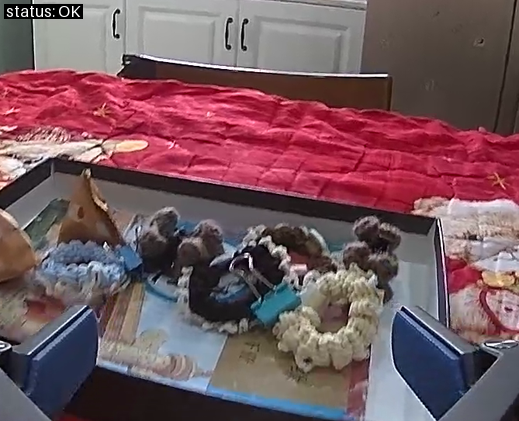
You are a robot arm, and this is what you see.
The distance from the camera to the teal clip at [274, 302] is 33.6 centimeters.
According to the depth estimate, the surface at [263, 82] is 95.8 centimeters from the camera.
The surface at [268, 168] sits 57.2 centimeters from the camera.
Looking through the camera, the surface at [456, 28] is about 139.7 centimeters away.
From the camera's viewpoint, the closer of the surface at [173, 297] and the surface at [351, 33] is the surface at [173, 297].
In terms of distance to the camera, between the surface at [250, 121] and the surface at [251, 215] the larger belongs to the surface at [250, 121].
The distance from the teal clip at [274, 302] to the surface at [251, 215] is 11.7 centimeters.
